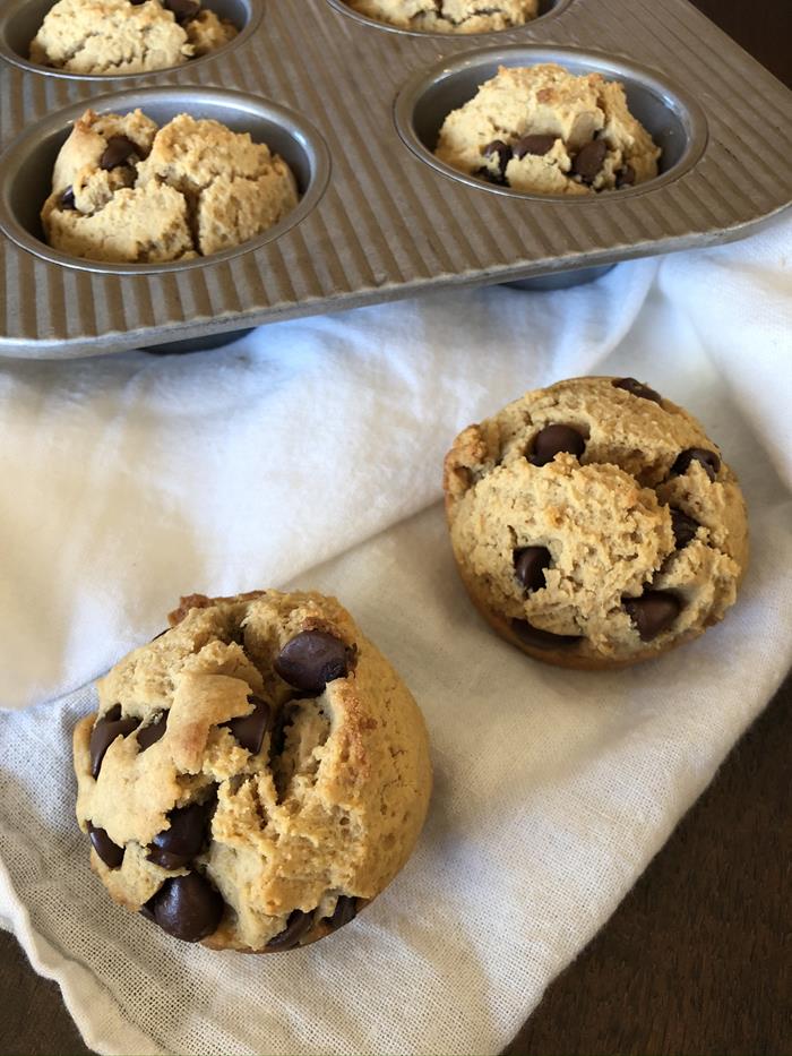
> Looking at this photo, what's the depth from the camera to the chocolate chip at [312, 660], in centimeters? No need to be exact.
26 cm.
